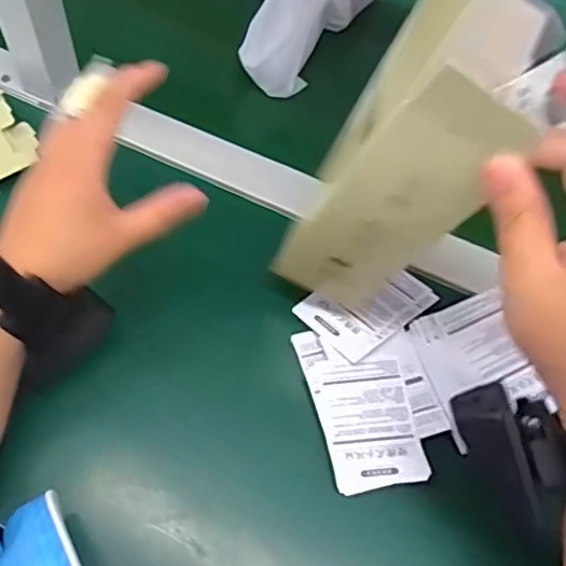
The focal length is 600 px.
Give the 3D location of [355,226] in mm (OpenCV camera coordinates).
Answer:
(38, -30, 350)

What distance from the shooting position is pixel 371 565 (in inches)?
15.04

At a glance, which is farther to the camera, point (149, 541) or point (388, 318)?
point (388, 318)

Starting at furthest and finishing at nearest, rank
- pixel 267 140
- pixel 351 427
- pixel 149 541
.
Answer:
pixel 267 140
pixel 351 427
pixel 149 541

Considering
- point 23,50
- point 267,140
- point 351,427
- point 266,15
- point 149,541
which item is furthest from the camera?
point 267,140

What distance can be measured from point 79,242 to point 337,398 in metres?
0.195

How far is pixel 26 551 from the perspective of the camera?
10.63 inches

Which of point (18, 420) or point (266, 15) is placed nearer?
point (18, 420)

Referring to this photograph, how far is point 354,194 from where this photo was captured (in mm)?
332

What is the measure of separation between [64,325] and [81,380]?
44 millimetres

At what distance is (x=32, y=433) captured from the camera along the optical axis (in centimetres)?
36.3

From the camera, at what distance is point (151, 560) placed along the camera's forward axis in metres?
0.351

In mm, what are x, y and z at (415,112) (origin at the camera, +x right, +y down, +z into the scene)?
(55, -73, 278)

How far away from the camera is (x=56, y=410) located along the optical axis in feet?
1.217

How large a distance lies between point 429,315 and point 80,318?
0.233m

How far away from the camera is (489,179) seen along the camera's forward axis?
274 mm

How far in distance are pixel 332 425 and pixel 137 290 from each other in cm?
19.5

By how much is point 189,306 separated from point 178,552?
0.205 meters

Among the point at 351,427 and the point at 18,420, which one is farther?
the point at 351,427

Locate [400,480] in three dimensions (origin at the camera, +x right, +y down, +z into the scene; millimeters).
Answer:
(71, 124, 382)

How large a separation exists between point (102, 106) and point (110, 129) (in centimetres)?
1.3

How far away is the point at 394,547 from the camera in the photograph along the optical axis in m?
0.383

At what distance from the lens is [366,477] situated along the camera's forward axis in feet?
1.251
